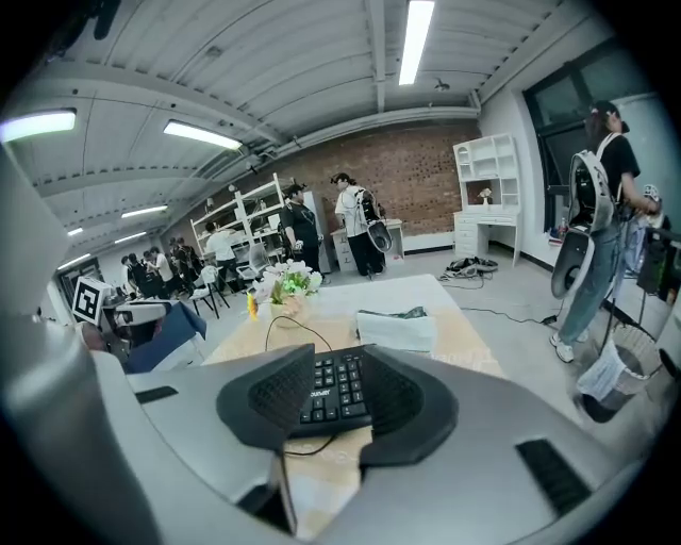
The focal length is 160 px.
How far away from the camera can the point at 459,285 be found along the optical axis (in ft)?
5.437

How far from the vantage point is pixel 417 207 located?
268.0 cm

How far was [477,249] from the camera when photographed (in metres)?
2.020

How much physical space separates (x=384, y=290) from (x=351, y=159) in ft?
9.658

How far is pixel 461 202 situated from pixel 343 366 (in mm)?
3433

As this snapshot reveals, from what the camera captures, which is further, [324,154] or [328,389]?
[324,154]

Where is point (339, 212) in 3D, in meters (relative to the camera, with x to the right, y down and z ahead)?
(0.037, -0.723, 2.107)

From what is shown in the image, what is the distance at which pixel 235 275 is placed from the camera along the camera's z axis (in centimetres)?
291.9

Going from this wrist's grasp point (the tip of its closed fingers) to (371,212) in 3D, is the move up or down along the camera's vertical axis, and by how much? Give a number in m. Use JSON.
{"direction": "up", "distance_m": 0.782}

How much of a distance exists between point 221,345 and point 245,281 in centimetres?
324.0

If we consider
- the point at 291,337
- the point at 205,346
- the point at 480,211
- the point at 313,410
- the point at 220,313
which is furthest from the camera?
the point at 220,313

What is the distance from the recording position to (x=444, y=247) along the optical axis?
277.9 centimetres

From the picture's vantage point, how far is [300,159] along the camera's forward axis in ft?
9.298

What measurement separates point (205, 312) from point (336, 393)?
134.31 inches

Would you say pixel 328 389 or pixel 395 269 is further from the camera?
pixel 395 269

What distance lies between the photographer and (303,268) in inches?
17.88

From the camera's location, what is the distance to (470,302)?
1.343 meters

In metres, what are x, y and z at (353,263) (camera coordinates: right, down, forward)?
(0.289, -0.045, 2.791)

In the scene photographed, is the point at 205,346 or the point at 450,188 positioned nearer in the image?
the point at 205,346

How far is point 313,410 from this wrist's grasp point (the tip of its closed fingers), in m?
0.189

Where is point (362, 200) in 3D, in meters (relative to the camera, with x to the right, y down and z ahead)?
(0.323, -0.841, 1.975)

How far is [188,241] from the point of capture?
382.5 centimetres

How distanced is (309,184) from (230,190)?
170.9 centimetres

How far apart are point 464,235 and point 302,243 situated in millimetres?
2452

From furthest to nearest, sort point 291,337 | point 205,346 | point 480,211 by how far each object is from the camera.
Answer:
point 480,211, point 205,346, point 291,337

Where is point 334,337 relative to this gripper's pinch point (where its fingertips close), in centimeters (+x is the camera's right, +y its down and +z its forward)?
(0.1, 12.4, 27.0)

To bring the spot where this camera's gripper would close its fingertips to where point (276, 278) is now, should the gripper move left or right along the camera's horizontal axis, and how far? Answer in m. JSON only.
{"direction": "left", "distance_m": 0.165}
